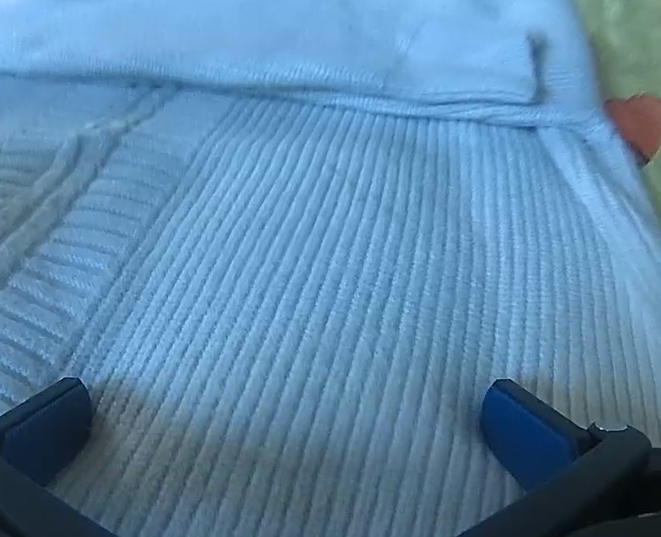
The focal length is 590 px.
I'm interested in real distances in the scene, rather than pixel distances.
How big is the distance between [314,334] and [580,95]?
172 millimetres

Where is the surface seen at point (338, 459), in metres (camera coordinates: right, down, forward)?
(0.002, 0.045, 0.133)

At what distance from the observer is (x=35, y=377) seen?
141 mm

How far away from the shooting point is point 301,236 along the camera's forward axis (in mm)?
188

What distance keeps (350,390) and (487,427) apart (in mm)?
36

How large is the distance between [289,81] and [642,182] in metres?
0.152

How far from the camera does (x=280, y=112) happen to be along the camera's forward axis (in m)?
0.247

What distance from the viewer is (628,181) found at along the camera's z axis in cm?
20.9

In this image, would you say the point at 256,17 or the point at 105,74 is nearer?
the point at 105,74

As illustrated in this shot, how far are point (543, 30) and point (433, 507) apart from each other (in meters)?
0.259

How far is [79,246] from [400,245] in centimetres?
10.3

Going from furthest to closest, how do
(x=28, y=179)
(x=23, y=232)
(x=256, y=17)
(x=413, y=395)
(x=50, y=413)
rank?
(x=256, y=17)
(x=28, y=179)
(x=23, y=232)
(x=413, y=395)
(x=50, y=413)

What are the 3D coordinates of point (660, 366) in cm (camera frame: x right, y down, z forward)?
(9.8, 2.9, 15.3)

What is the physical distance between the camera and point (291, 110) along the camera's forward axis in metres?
0.250

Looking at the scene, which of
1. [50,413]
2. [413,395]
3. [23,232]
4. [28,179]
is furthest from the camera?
[28,179]

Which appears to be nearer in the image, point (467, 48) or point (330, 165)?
point (330, 165)

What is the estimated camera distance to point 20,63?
0.847 feet

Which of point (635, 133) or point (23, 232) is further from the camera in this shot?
point (635, 133)

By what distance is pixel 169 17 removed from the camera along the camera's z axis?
0.952 ft

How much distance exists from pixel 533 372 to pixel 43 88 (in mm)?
252

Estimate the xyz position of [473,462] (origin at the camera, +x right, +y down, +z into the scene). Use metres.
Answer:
(0.035, 0.046, 0.134)

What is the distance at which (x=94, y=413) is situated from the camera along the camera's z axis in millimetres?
136

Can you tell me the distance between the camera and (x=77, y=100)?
251mm
